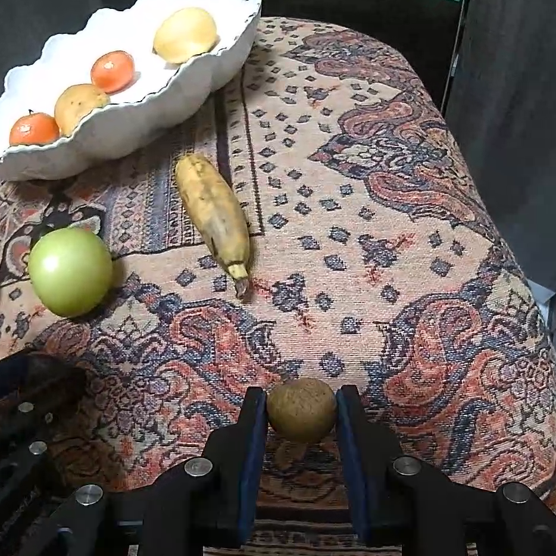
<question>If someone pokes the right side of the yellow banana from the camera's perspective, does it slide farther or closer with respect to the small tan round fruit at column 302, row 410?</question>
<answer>farther</answer>
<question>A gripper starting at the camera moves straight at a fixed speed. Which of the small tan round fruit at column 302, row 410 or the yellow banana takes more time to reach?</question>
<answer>the yellow banana</answer>
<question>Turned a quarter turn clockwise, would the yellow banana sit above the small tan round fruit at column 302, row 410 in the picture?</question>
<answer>yes</answer>
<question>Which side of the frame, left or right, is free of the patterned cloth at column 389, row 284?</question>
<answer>left</answer>
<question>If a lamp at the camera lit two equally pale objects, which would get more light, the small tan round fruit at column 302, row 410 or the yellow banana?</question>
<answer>the small tan round fruit</answer>
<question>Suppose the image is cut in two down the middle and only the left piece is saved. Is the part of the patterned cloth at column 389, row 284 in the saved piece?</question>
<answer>no</answer>
